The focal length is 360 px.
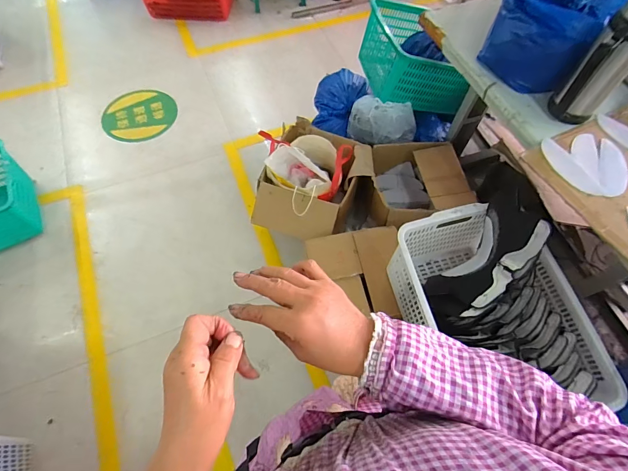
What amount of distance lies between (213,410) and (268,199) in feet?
3.484

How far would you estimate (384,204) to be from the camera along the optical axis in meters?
1.308

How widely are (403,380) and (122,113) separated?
2.161 meters

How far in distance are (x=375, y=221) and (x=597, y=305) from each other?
1.065 m

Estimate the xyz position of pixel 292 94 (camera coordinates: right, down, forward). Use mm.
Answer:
(-126, -845, 2168)

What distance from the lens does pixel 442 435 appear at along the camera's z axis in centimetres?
27.3

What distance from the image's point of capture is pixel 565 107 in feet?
3.119

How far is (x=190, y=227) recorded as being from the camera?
63.50 inches

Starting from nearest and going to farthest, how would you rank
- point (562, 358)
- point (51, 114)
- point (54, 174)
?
point (562, 358) < point (54, 174) < point (51, 114)

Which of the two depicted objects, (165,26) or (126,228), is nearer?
(126,228)

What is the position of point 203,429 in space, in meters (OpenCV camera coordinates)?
(-0.081, 0.144, 0.264)

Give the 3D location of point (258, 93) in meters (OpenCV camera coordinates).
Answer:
(-0.330, -0.843, 2.155)

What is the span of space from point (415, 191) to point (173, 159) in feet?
4.007

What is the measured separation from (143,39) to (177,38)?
0.711 feet

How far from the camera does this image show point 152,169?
1834 millimetres

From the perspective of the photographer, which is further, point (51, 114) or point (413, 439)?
point (51, 114)

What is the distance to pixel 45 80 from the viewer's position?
213.5 centimetres

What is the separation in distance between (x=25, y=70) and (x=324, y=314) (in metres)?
2.701

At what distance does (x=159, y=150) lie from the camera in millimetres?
1894

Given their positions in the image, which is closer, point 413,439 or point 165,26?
point 413,439

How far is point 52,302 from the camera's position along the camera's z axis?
146.7cm

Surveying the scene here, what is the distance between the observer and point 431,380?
30.5cm

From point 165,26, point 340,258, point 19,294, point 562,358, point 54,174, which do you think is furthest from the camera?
point 165,26
